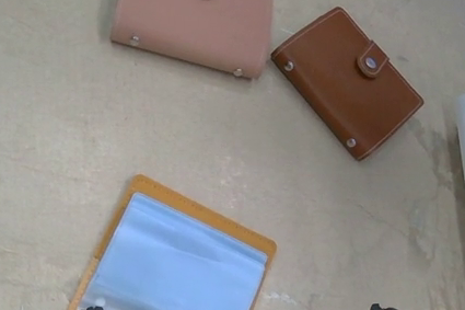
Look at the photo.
Which way should the wrist camera pan, right or left, to bring the brown wallet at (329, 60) to the middle of the image?
=> right
Would panning the wrist camera slightly left bring the brown wallet nearer the image centre?
=> no
